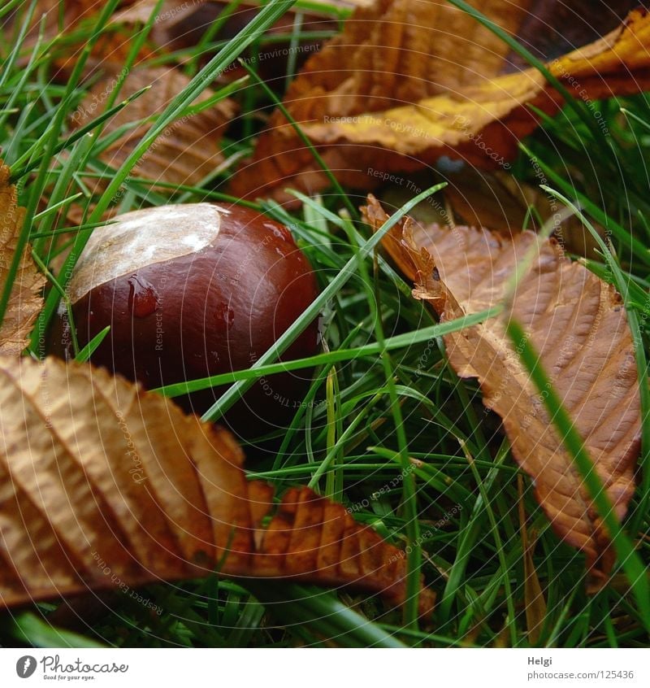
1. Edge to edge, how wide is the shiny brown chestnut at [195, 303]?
roughly 3.2 cm
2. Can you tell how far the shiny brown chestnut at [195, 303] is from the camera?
roughly 13.4 cm
